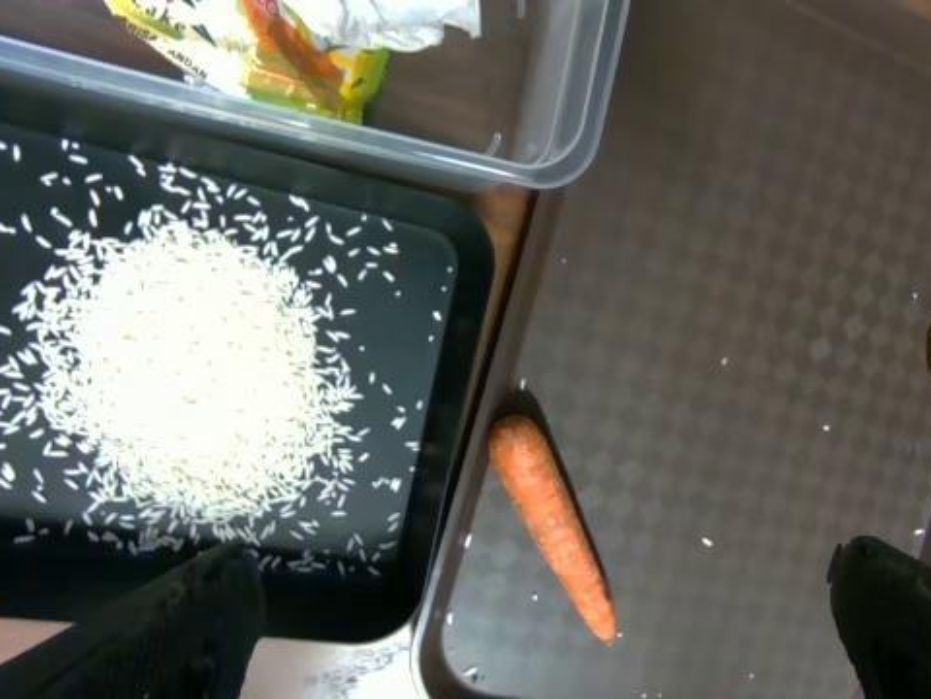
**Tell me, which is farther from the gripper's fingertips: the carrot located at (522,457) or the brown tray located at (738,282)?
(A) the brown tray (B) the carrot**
A

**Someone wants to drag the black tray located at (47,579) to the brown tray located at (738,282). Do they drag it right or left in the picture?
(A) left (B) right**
B

